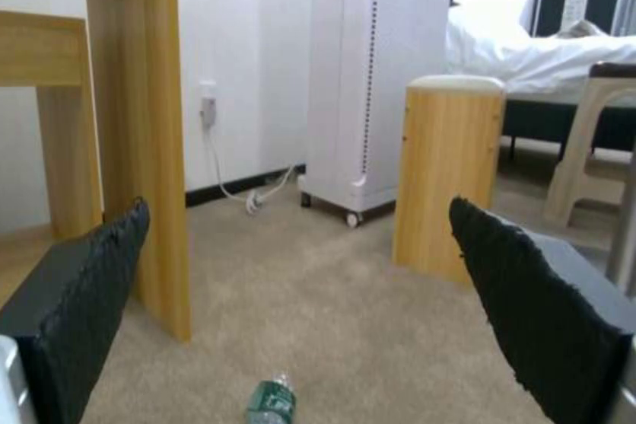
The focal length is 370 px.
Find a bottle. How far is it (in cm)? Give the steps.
Location: (270, 412)
Opposite edges: (245, 416), (294, 416)
Apparent size = 294 - 245 = 49 px
Real size ~ 7.4 cm
Depth = focal length * real size / apparent size = 370 * 7.4 / 49 = 55.9 cm
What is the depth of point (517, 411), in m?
0.624
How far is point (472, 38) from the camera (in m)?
1.999
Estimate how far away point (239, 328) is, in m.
0.823
